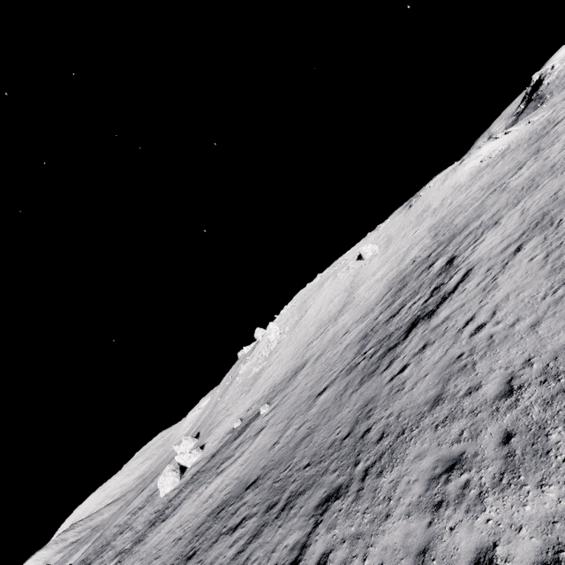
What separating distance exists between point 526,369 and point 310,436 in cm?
1006

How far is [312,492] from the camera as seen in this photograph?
32.0ft

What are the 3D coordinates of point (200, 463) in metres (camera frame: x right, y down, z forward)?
(-9.29, 20.53, 32.12)

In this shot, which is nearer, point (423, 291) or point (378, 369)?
point (378, 369)

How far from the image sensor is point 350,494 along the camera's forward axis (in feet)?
26.6

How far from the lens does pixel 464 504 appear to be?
535 cm

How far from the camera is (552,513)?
4.23 meters

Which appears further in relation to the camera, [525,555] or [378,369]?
[378,369]

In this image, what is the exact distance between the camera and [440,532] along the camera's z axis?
17.3ft

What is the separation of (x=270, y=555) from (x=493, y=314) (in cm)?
1072

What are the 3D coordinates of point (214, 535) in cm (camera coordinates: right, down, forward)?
(-321, 1188, 1327)

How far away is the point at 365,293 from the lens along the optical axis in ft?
117

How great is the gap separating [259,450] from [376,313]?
1403cm

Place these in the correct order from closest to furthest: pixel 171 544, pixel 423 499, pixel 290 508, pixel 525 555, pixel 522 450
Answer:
pixel 525 555 → pixel 522 450 → pixel 423 499 → pixel 290 508 → pixel 171 544

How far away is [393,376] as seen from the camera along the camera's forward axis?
12164 mm

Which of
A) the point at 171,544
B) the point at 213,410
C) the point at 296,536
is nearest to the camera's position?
the point at 296,536

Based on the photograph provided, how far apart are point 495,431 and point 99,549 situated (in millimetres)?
48732

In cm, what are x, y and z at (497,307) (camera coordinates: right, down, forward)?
(771, 90, 1013)

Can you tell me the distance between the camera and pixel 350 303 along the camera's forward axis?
3819 cm

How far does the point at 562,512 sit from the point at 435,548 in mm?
2191

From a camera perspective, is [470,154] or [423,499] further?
[470,154]

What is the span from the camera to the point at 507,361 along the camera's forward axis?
7.56 meters

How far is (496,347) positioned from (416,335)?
551 centimetres
